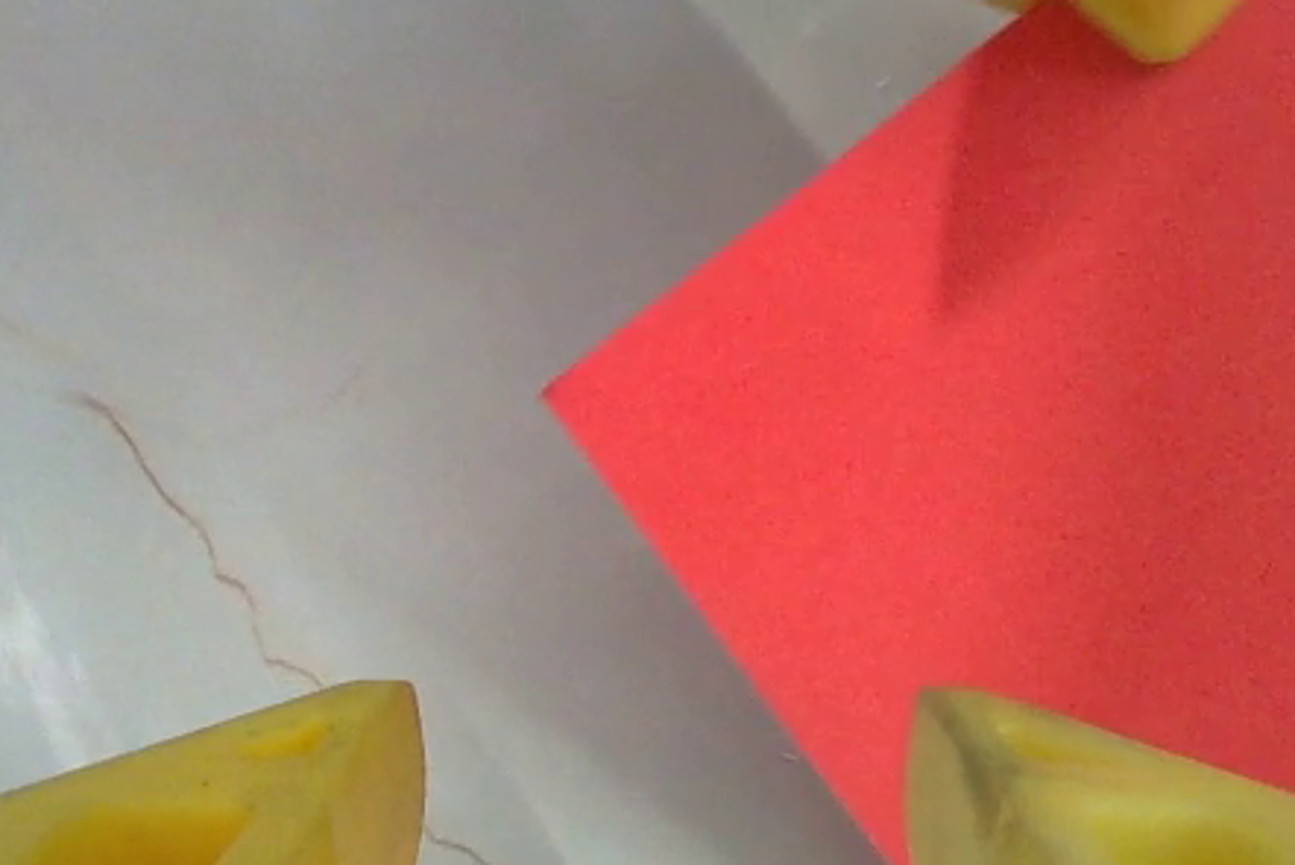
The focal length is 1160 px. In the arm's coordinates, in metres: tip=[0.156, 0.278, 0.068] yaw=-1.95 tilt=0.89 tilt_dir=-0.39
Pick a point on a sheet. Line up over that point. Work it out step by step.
Sheet: pixel (1129, 362)
Spot straight below the gripper: (662, 778)
Error right in the picture: about 0.049 m
Error up in the picture: about 0.039 m
Picture right, in the arm's axes = (cos(yaw), sin(yaw)) = (cos(-1.95), sin(-1.95)) = (-0.370, -0.929)
Picture up, in the arm's axes = (-sin(yaw), cos(yaw)) = (0.929, -0.370)
Move = error right * picture right + error up * picture up = 0.049 * (-0.370, -0.929) + 0.039 * (0.929, -0.370) = (0.018, -0.060) m
Target = tip + move = (0.156, 0.278) + (0.018, -0.060) = (0.174, 0.218) m
Length of the move = sqrt(0.018^2 + (-0.060)^2) = 0.063 m
Lined up before moving (within 0.02 m)? 0.063 >= 0.02, so no
